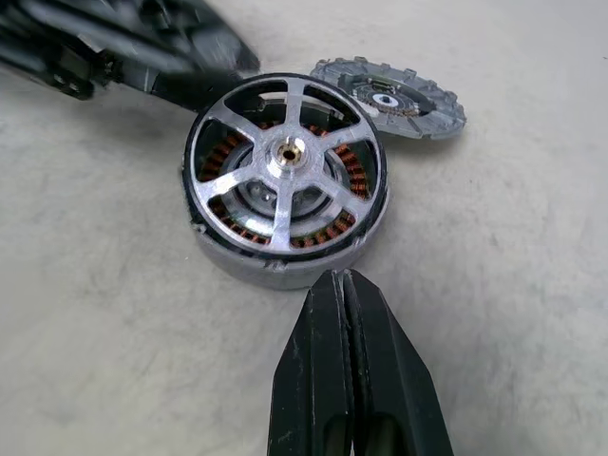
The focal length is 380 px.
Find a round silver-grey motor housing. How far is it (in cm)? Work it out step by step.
Location: (286, 189)
Endpoints: (187, 204), (385, 156)
Size in pixels = sqrt((385 - 187)^2 + (204 - 156)^2) = 204 px
Actual size ≈ 7.8 cm
Depth = focal length * actual size / size in pixels = 380 * 7.8 / 204 = 14.5 cm
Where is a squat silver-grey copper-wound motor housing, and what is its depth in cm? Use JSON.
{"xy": [406, 104], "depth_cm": 20.7}
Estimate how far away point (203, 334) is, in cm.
12.9
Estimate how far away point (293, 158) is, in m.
0.144
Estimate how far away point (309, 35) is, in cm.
25.5
